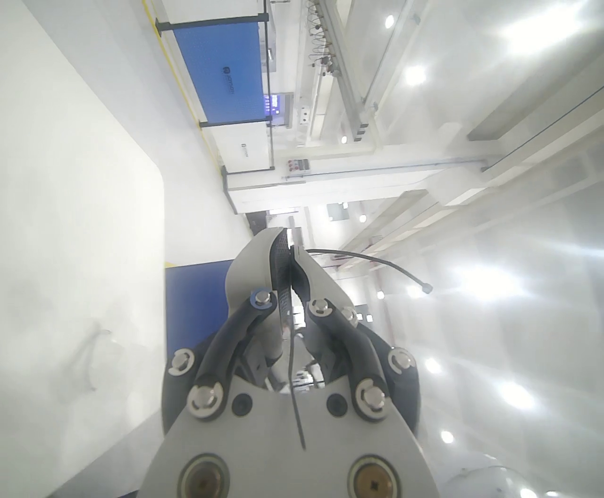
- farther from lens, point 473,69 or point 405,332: Point 405,332
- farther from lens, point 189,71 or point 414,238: Point 414,238
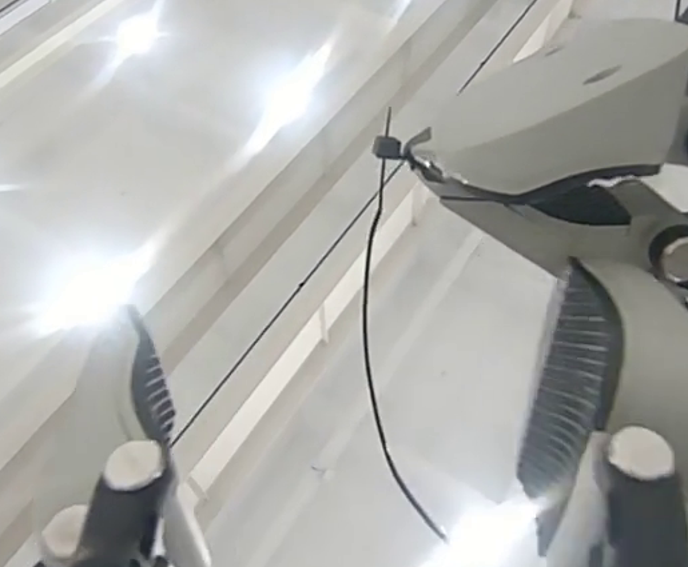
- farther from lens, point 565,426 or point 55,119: Point 55,119
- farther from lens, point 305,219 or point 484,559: Point 305,219
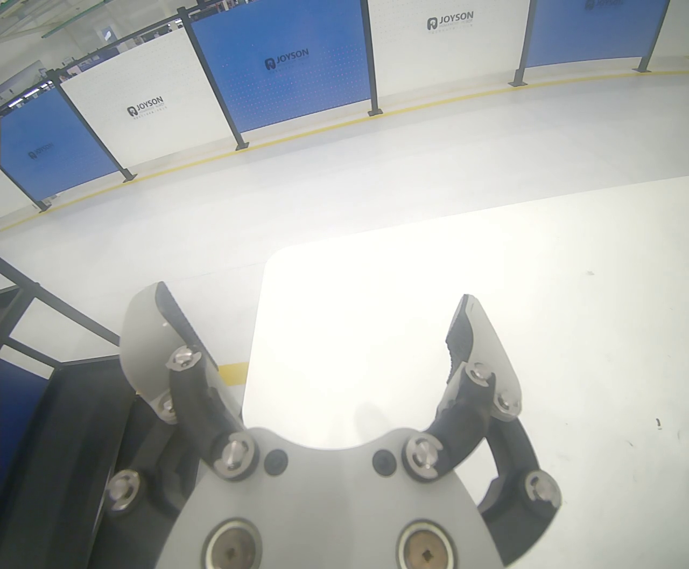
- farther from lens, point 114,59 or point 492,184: Point 114,59
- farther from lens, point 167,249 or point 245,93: Point 245,93
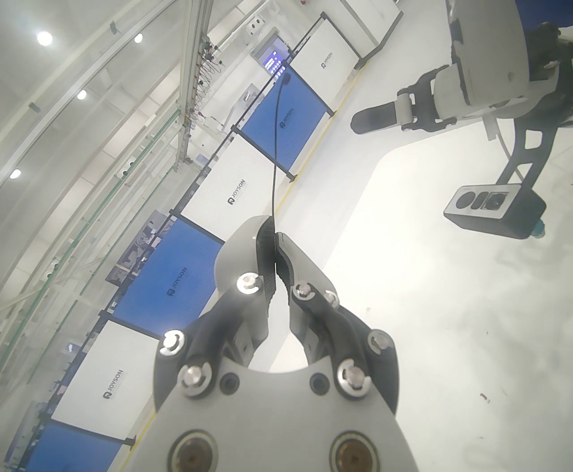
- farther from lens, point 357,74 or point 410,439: Point 357,74
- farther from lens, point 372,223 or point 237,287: Point 372,223
